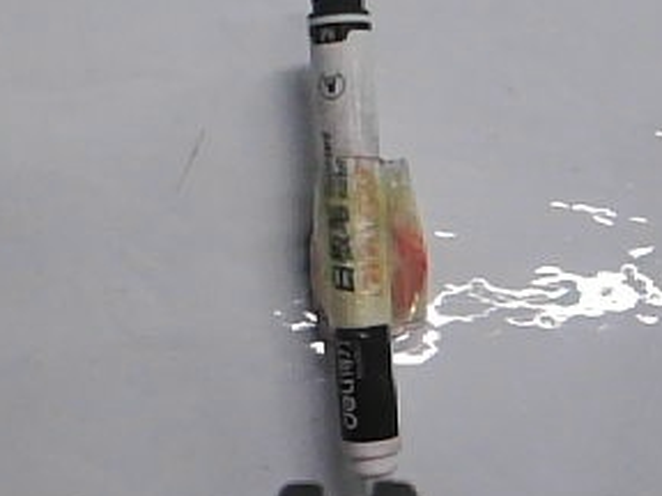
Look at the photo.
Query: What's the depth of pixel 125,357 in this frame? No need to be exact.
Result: Depth: 11 inches.
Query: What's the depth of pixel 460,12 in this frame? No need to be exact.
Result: Depth: 12 inches.
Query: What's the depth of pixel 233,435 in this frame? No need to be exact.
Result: Depth: 11 inches.
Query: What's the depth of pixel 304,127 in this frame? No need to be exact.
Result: Depth: 12 inches.
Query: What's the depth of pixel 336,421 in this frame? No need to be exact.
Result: Depth: 12 inches.
